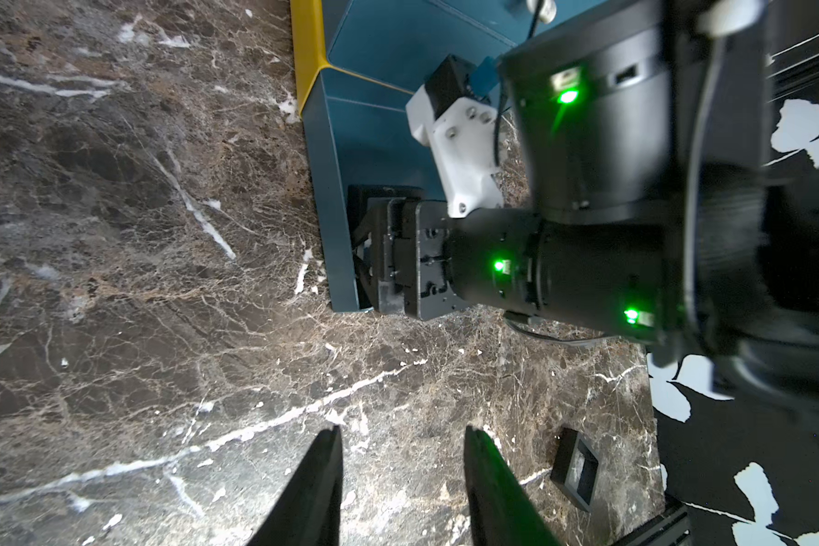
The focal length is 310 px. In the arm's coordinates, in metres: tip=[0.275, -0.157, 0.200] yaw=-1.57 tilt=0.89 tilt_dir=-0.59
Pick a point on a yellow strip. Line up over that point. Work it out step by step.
Yellow strip: at (309, 43)
Where the gripper would land: (274, 385)
Offset right in the image: about -0.010 m (as if seen from straight overhead; perspective puts the point's pixel right of the landing spot)
Offset up in the image: about 0.247 m
Image right, in the arm's axes = (cos(yaw), sin(yaw)) = (cos(-1.57), sin(-1.57)) = (0.001, -1.000)
Image up, in the arm's axes = (-sin(yaw), cos(yaw)) = (1.000, 0.001)
Move = offset right * image right + offset up * image up = -0.010 * (0.001, -1.000) + 0.247 * (1.000, 0.001) = (0.247, 0.010) m
Target = tip + move = (0.275, -0.157) + (0.247, 0.010) = (0.522, -0.147) m
Distance to move = sqrt(0.247^2 + 0.010^2) = 0.247 m
Lined up already (within 0.02 m)? 0.247 >= 0.02, so no
